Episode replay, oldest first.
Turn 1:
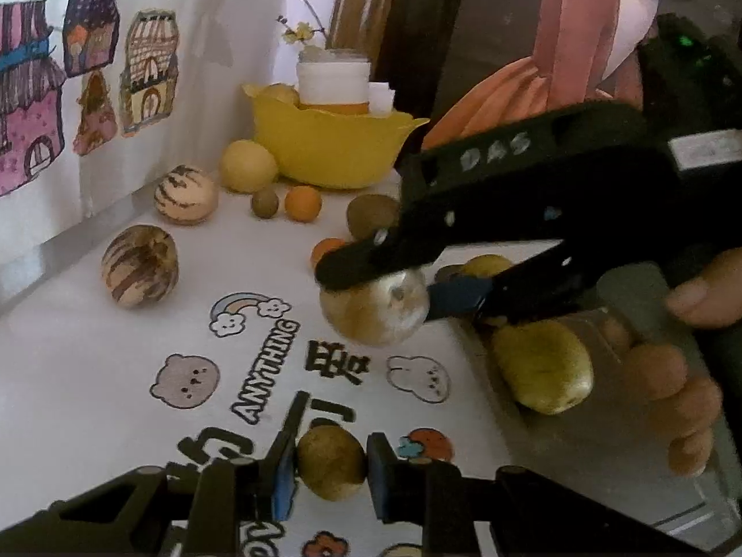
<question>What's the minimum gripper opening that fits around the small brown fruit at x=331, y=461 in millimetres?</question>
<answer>24</answer>
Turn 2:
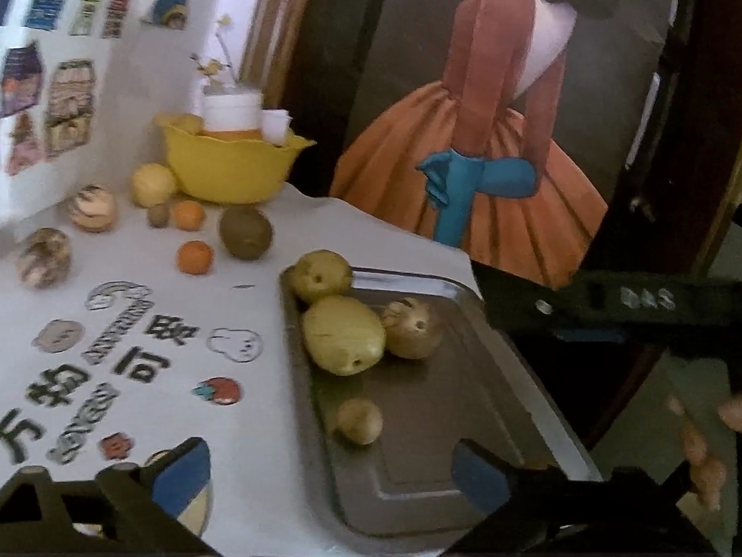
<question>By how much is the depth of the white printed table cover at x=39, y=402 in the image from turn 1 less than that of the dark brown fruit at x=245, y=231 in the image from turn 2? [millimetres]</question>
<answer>226</answer>
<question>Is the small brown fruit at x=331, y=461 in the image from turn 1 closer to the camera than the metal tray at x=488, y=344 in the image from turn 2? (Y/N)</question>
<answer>Y.</answer>
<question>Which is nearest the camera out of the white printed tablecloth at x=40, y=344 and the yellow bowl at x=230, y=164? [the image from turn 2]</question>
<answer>white printed tablecloth</answer>
